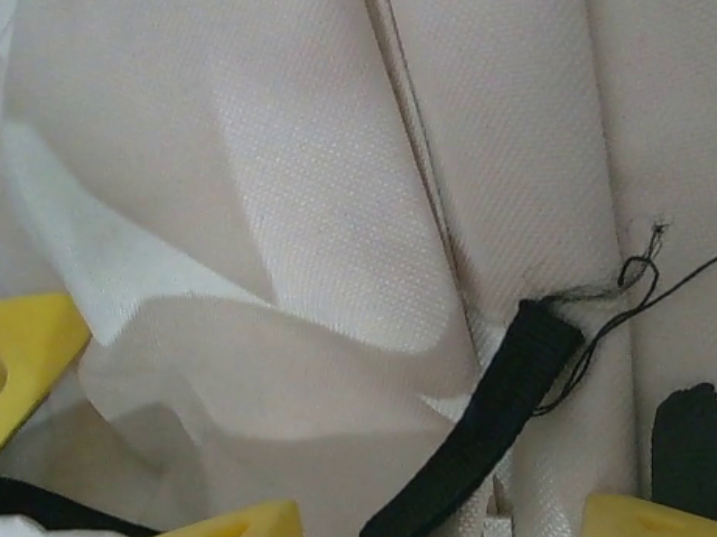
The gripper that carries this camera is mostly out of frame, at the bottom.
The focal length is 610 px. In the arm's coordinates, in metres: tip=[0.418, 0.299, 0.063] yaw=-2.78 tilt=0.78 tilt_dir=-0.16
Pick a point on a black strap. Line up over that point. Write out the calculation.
Black strap: pixel (538, 346)
Spot straight below the gripper: (459, 517)
Error right in the picture ≈ 0.012 m
Error up in the picture ≈ 0.027 m
Picture right, in the arm's axes = (cos(yaw), sin(yaw)) = (cos(-2.78), sin(-2.78)) = (-0.935, -0.354)
Picture up, in the arm's axes = (-sin(yaw), cos(yaw)) = (0.354, -0.935)
Move = error right × picture right + error up × picture up = 0.012 × (-0.935, -0.354) + 0.027 × (0.354, -0.935) = (-0.002, -0.029) m
New position = tip + move = (0.418, 0.299) + (-0.002, -0.029) = (0.416, 0.270) m
Length of the move = √((-0.002)² + (-0.029)²) = 0.029 m
Already lined up (within 0.02 m)? 0.029 ≥ 0.02, so no
